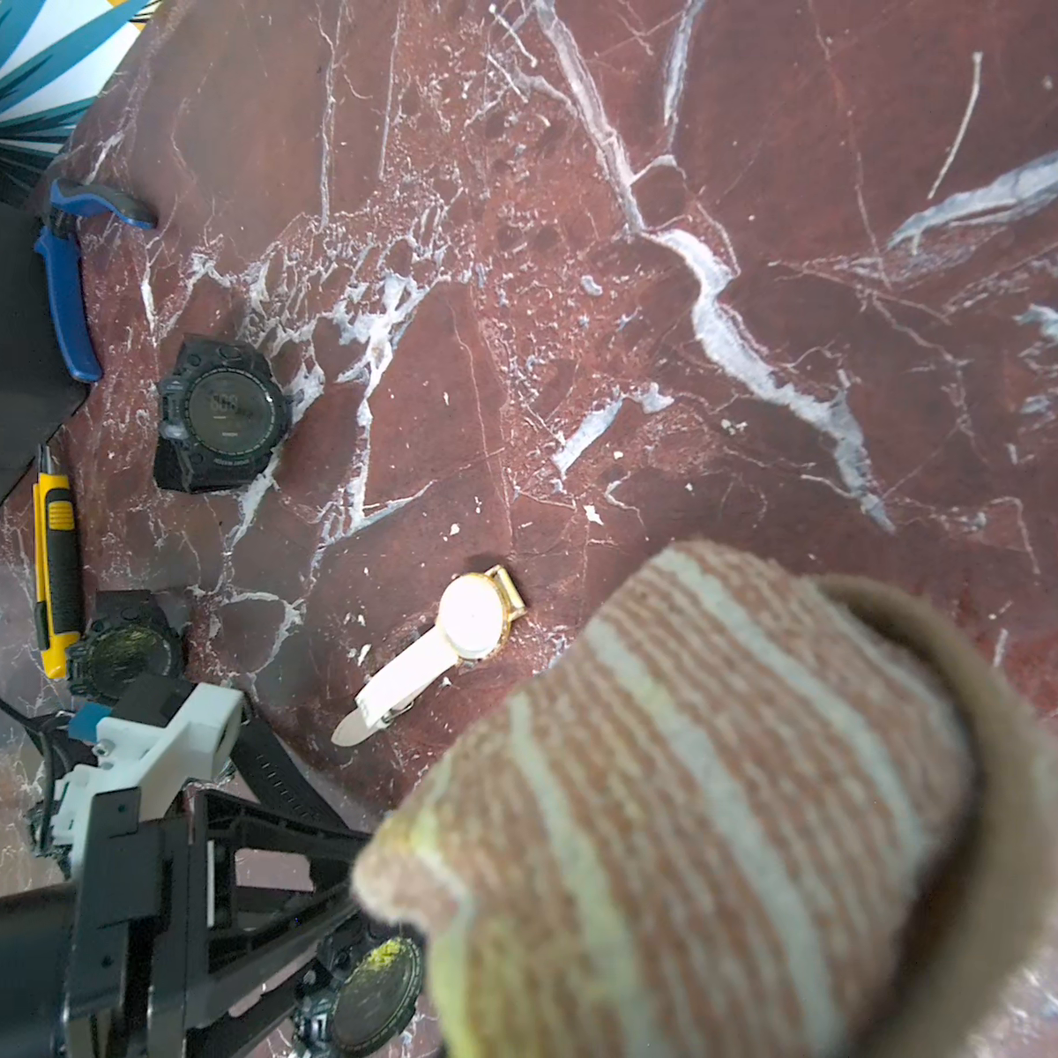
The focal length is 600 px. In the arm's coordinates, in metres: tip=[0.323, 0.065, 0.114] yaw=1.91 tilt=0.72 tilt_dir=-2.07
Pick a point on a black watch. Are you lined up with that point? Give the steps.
Black watch: pixel (376, 1003)
Spot straight below the gripper: (749, 714)
Gap right in the picture ≈ -0.139 m
Gap up in the picture ≈ -0.117 m
Picture right, in the arm's axes = (cos(yaw), sin(yaw)) = (cos(1.91), sin(1.91)) = (-0.333, 0.943)
Picture up, in the arm's axes = (-sin(yaw), cos(yaw)) = (-0.943, -0.333)
Move = gap right × picture right + gap up × picture up = -0.139 × (-0.333, 0.943) + (-0.117) × (-0.943, -0.333) = (0.157, -0.092) m
Target = tip + move = (0.323, 0.065) + (0.157, -0.092) = (0.480, -0.027) m
Distance to move = √(0.157² + (-0.092)²) = 0.182 m
Lined up (within 0.02 m)? 0.182 ≥ 0.02, so no
